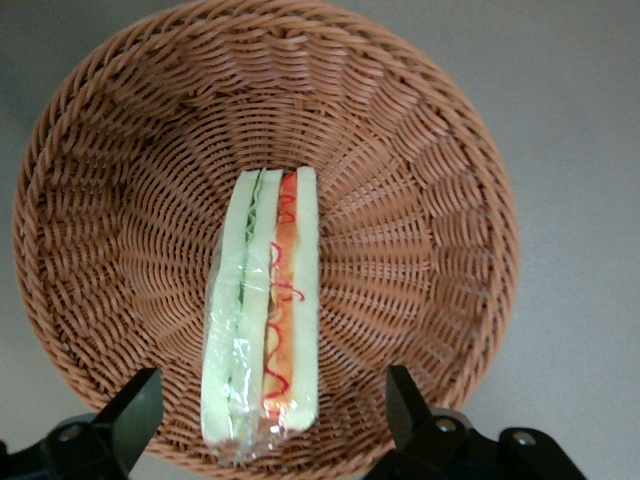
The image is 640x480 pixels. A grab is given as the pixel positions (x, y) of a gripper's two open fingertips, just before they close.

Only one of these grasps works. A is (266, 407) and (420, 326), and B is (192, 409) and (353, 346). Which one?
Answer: B

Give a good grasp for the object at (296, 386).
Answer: [[174, 366], [356, 344]]

